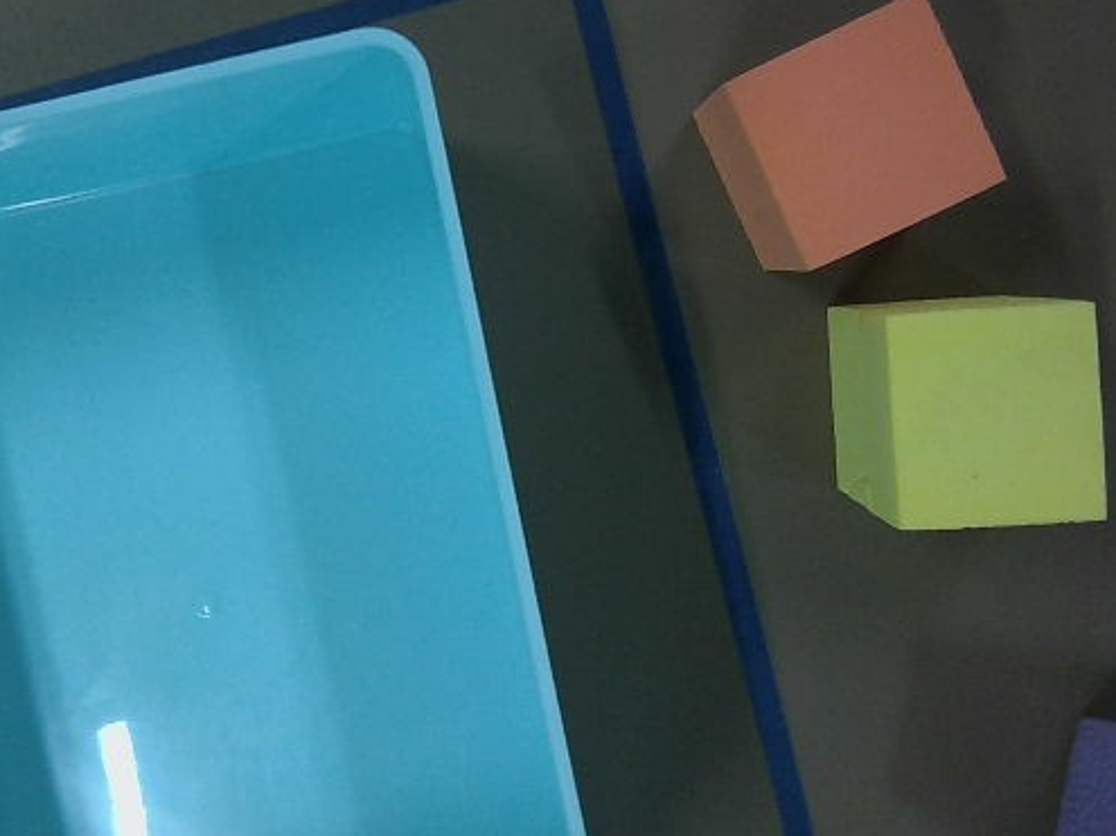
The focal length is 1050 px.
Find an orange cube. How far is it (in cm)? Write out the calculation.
Location: (848, 131)
Endpoints: (803, 45), (892, 234)
Span in the image = √((892 − 803)² + (234 − 45)²) = 209 px
Physical span ≈ 6.1 cm
Depth = focal length × physical span / span in the image = 1050 × 6.1 / 209 = 30.6 cm
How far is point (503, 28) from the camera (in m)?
0.362
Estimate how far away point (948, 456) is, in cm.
30.5
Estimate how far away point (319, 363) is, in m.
0.367
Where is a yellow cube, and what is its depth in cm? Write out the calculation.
Location: (970, 413)
Endpoints: (835, 420), (1100, 406)
Span in the image = √((1100 − 835)² + (420 − 406)²) = 265 px
Physical span ≈ 7.8 cm
Depth = focal length × physical span / span in the image = 1050 × 7.8 / 265 = 30.9 cm
